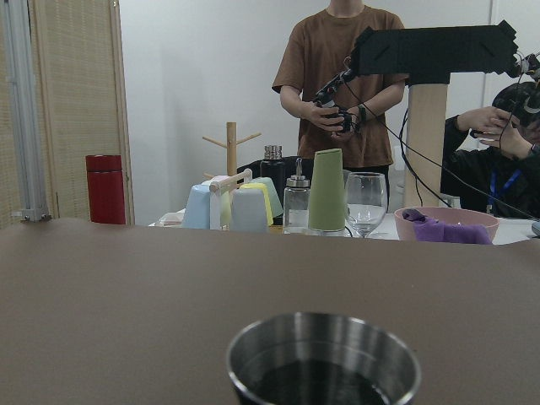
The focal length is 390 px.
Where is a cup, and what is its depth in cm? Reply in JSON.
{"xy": [299, 358], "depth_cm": 11.7}
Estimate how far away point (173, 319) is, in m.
0.357
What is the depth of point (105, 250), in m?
0.555
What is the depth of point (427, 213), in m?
0.890
